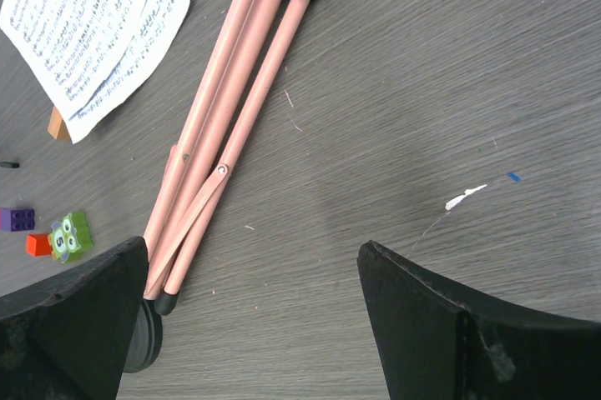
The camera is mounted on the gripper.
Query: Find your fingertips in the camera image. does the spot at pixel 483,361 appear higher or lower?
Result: lower
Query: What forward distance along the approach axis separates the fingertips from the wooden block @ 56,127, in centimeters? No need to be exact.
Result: 28 cm
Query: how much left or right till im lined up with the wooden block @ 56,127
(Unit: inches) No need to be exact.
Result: left: 10 in
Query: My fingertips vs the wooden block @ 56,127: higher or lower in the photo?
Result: lower
